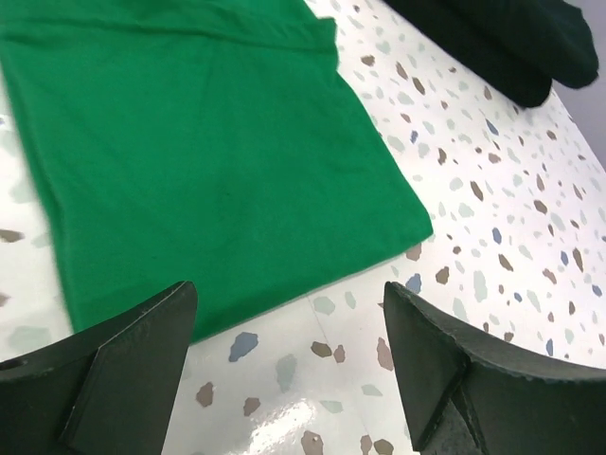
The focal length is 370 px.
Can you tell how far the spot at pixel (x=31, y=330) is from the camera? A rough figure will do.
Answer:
159 millimetres
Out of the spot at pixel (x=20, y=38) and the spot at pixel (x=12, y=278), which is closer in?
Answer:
the spot at pixel (x=12, y=278)
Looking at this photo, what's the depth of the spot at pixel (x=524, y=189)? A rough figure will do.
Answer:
387 millimetres
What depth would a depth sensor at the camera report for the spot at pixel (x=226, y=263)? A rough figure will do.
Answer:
203 millimetres
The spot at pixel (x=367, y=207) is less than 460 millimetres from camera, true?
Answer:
yes
